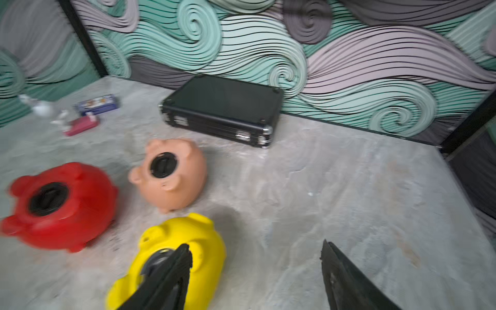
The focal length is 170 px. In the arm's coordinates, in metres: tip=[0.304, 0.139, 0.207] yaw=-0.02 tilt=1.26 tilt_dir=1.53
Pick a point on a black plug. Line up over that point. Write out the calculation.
Black plug: pixel (163, 165)
Where the gripper would land: (245, 306)
Gap right in the picture ≈ -0.135 m
Gap up in the picture ≈ 0.151 m
Picture right, in the arm's axes = (cos(yaw), sin(yaw)) = (cos(-0.02), sin(-0.02)) = (1.000, -0.020)
Picture up, in the arm's axes = (-sin(yaw), cos(yaw)) = (0.020, 1.000)
Move = gap right × picture right + gap up × picture up = -0.135 × (1.000, -0.020) + 0.151 × (0.020, 1.000) = (-0.132, 0.154) m
Target = tip + move = (0.304, 0.139) + (-0.132, 0.154) = (0.172, 0.293) m
Distance to move = √((-0.132)² + 0.154²) = 0.203 m
Lined up before moving (within 0.02 m)? 0.203 ≥ 0.02, so no
